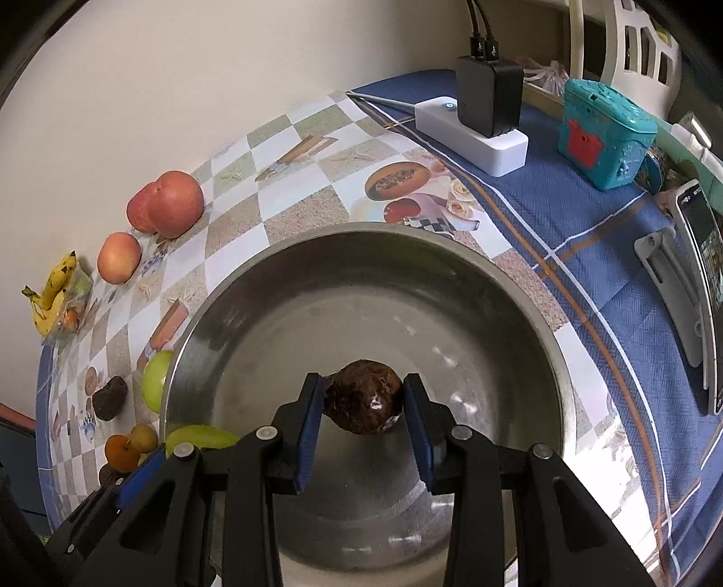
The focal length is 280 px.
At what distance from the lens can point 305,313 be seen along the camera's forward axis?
0.583 ft

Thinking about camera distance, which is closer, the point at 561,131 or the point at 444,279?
the point at 444,279

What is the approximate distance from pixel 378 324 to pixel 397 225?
0.191 feet

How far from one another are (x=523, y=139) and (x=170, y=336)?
35.0 cm

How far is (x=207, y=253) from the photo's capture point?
227 mm

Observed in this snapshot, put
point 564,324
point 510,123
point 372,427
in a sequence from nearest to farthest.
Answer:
point 372,427 < point 564,324 < point 510,123

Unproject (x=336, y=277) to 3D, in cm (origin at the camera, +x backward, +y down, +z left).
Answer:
(-17.4, -2.1, 1.5)

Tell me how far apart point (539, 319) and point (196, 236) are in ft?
1.016

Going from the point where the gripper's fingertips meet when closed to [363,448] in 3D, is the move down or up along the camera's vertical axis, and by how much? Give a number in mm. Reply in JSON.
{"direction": "down", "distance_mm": 38}

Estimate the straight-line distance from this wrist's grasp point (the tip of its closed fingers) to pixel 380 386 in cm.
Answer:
2.2

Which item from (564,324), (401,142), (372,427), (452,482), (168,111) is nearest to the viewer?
(452,482)

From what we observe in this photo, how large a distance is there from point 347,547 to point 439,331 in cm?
13.6

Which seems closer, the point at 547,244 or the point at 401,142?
the point at 547,244

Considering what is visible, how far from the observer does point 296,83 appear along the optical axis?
0.300m

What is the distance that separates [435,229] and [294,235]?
92 millimetres

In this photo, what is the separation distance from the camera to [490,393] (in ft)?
0.418

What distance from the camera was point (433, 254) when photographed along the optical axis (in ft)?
0.469

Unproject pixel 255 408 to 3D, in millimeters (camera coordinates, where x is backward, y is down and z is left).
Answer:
(-161, 63, 67)

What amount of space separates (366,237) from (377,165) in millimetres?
95

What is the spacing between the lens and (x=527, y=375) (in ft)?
0.368

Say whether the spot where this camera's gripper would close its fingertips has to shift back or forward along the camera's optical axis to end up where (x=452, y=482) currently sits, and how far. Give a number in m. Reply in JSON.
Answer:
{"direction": "back", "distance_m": 0.065}

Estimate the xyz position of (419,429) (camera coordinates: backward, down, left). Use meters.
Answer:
(-0.083, 0.039, -0.019)

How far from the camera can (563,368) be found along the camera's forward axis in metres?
0.095

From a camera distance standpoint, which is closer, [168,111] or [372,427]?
[372,427]

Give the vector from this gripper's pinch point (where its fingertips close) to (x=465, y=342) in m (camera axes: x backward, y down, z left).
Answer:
(-0.013, -0.019, -0.056)

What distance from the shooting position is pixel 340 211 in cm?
19.9

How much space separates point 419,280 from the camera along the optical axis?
0.155 m
